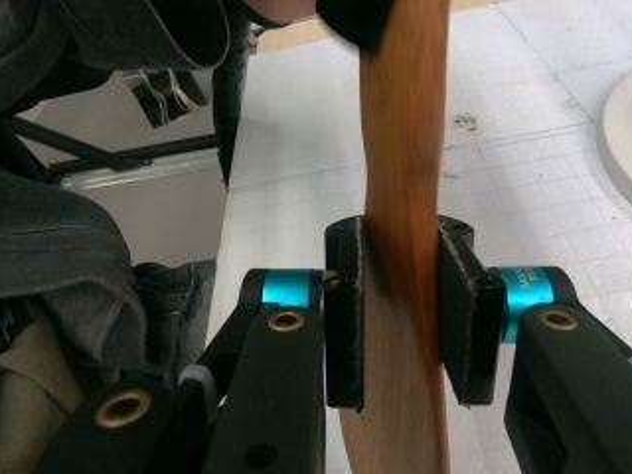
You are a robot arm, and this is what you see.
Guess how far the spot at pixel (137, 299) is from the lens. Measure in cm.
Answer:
The camera is 25.5 centimeters from the spot at pixel (137, 299).
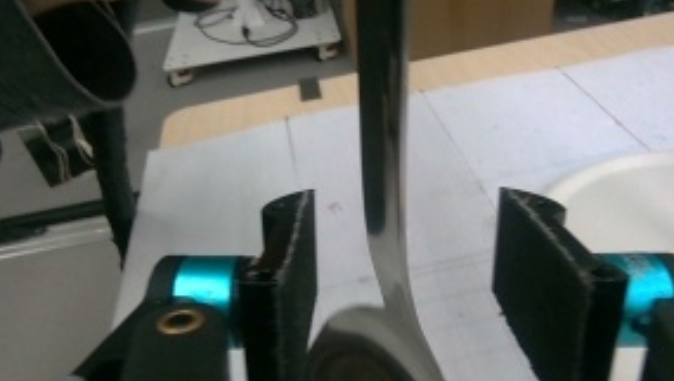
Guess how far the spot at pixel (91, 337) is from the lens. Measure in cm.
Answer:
The camera is 112.3 centimeters from the spot at pixel (91, 337).
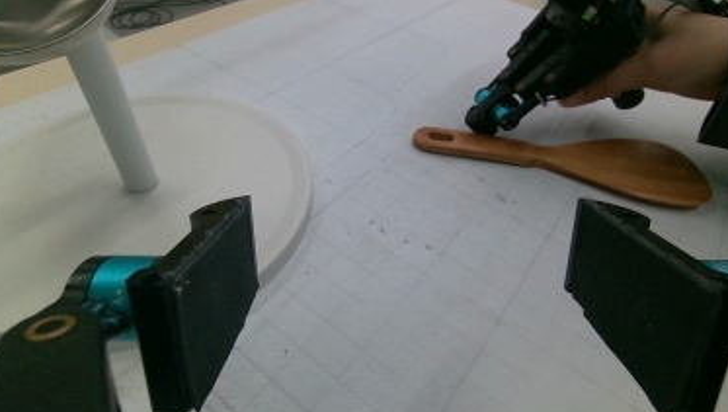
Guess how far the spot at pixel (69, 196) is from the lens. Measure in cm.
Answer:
The camera is 25.3 centimeters from the spot at pixel (69, 196).
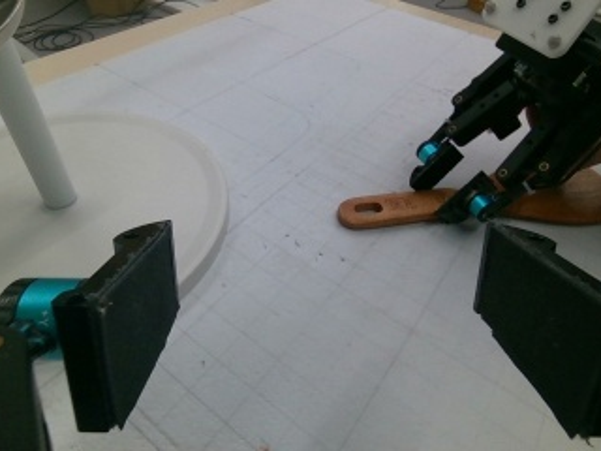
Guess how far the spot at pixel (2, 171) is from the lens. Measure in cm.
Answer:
The camera is 26.4 centimeters from the spot at pixel (2, 171).
